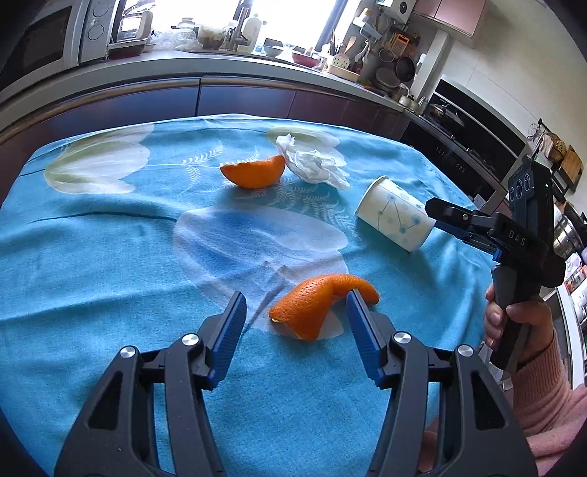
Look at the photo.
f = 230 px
Query: Is the surface at (425, 79) less than 0.5 meters from the camera?
(A) Yes (B) No
Result: (B)
Query: In three-dimensional space, how far apart are the surface at (485, 180) and the surface at (439, 304)?
(A) 5.666 meters (B) 1.426 meters (C) 2.842 meters
Result: (B)
Query: Please tell me the depth of the surface at (439, 304) as seen from the camera.
(A) 0.325 meters (B) 0.194 meters (C) 0.909 meters (D) 0.543 meters
Result: (B)
Query: If you measured from the camera, would the surface at (485, 180) or the surface at (382, 293) be closer?
(A) the surface at (485, 180) (B) the surface at (382, 293)
Result: (B)
Query: I want to know how far the surface at (480, 313) is from the camera.
(A) 0.107 meters (B) 0.205 meters
Result: (B)
Query: Camera-to-surface at (243, 222) range?
(A) 0.184 meters (B) 0.371 meters (C) 0.091 meters
Result: (A)
Query: Can you tell how far the surface at (261, 172) is from the camera?
(A) 0.101 meters (B) 0.205 meters
Result: (B)
